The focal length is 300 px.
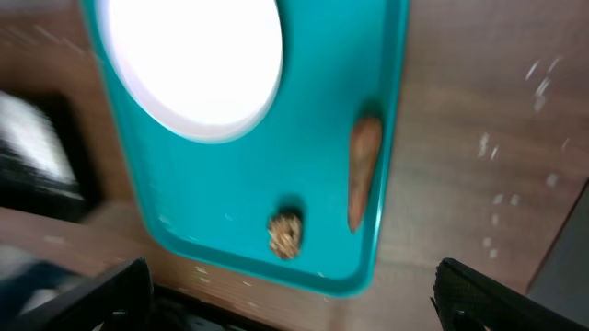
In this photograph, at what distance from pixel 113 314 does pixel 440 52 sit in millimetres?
246

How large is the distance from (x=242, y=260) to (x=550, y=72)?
362 millimetres

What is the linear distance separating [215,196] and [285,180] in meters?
0.101

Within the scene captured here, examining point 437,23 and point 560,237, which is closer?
point 437,23

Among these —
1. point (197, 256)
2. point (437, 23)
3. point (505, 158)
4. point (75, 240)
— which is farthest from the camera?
point (75, 240)

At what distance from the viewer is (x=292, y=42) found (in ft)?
0.834

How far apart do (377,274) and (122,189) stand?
36.3 cm

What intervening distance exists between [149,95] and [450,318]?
12.92 inches

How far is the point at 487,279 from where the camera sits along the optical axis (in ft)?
0.252

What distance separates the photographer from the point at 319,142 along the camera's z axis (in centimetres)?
28.4

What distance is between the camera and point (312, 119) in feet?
0.909

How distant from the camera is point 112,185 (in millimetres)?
430

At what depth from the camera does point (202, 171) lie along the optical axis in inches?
13.93

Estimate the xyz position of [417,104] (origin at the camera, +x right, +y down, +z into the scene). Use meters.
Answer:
(0.102, -0.049, 0.242)

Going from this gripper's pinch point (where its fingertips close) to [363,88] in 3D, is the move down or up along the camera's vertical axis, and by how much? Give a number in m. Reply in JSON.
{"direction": "up", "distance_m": 0.098}

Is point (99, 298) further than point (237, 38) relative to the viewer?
No

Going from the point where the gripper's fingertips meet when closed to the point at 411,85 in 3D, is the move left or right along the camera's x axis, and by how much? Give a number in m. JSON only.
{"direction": "right", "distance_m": 0.096}

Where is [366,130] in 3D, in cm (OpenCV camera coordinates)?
(6.0, -2.7, 24.0)

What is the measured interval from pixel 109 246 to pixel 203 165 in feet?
0.968

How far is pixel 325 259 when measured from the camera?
0.345 meters

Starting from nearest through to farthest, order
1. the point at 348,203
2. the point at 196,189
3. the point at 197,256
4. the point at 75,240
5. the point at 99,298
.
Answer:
the point at 99,298 → the point at 348,203 → the point at 196,189 → the point at 197,256 → the point at 75,240

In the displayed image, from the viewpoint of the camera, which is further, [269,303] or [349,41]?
[269,303]

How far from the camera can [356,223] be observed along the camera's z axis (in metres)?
0.294

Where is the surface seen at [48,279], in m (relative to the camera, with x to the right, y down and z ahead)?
(-0.538, 0.256, 0.653)

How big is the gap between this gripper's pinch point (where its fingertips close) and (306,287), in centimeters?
29.1

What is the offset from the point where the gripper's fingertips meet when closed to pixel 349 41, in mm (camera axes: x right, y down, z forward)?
(46, -133, 143)

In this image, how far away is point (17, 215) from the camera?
22.82 inches
